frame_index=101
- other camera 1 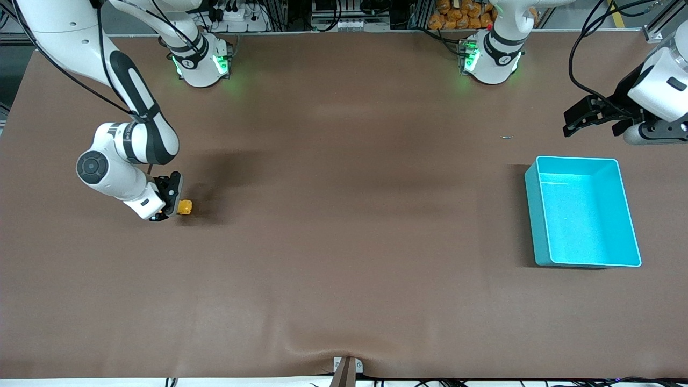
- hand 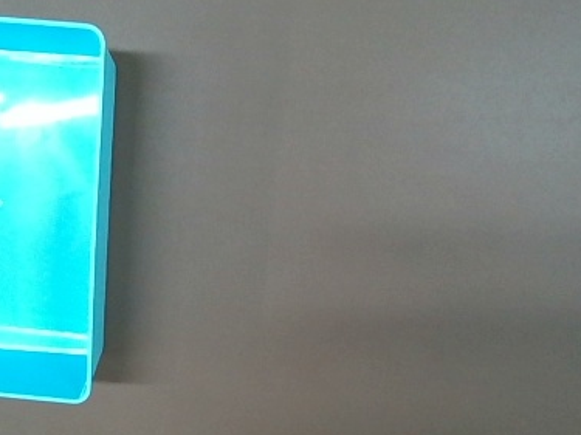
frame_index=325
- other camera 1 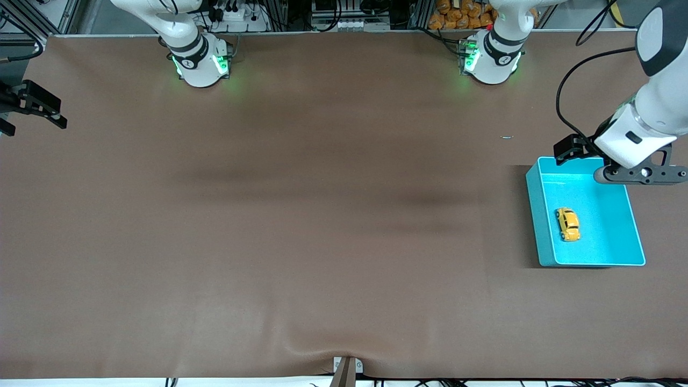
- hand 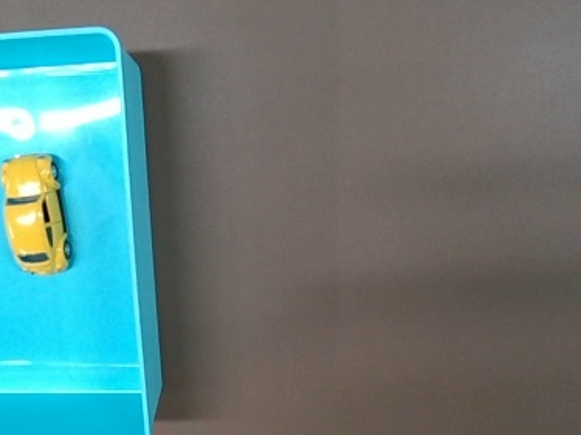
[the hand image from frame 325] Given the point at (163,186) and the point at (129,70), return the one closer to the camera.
the point at (129,70)
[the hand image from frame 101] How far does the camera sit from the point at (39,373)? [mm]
~540 millimetres
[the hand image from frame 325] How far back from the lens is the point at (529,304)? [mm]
~539 millimetres
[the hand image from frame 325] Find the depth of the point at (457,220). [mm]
~529 millimetres
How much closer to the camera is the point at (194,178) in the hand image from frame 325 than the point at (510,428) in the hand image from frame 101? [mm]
134 millimetres
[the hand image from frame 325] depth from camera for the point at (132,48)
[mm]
~505 millimetres
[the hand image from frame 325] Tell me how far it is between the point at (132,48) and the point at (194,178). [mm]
~119 millimetres
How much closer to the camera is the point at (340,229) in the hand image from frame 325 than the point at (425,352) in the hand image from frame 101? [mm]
109 millimetres
